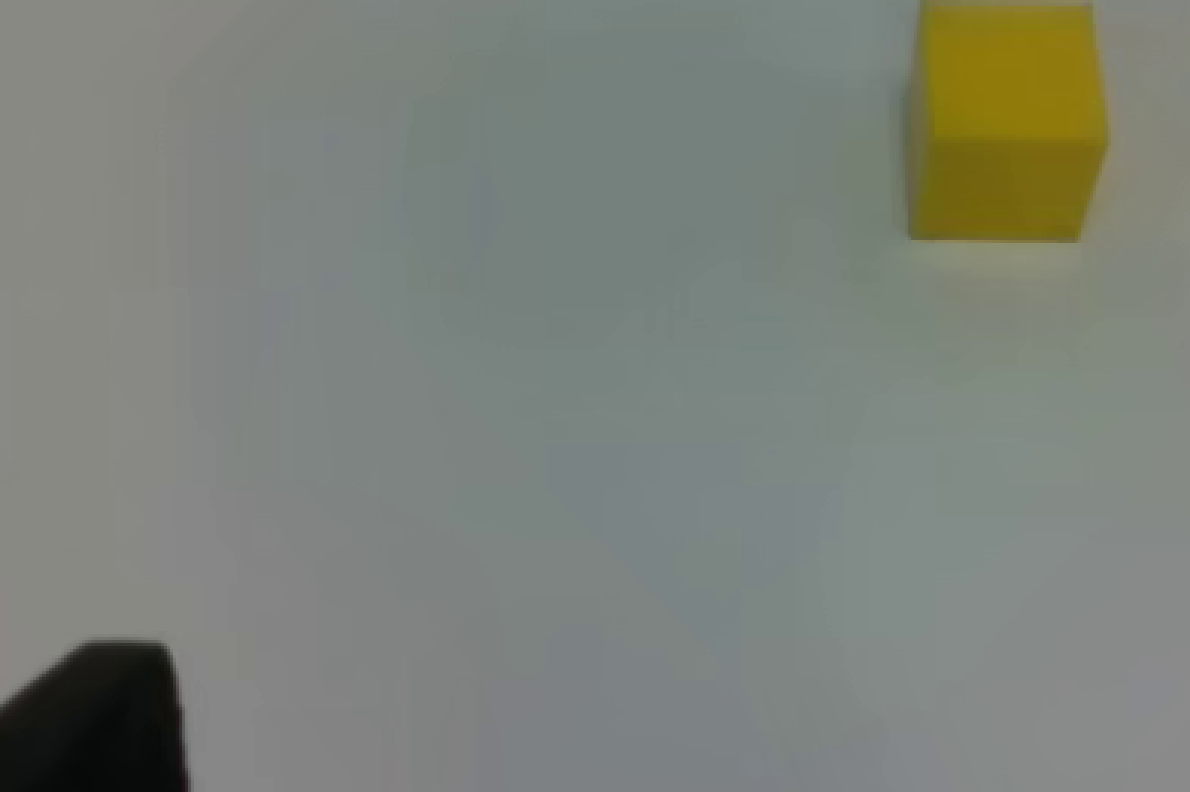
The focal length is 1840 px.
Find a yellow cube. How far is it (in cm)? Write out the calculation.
Location: (1006, 98)
Edges: (1007, 4), (1007, 238)
Size in the image = 238 − 4 = 234 px
Real size ≈ 4.1 cm
Depth = focal length × real size ÷ size in the image = 1840 × 4.1 ÷ 234 = 32.2 cm
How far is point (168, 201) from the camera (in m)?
0.335
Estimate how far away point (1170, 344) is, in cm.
32.2
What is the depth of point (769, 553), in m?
0.292
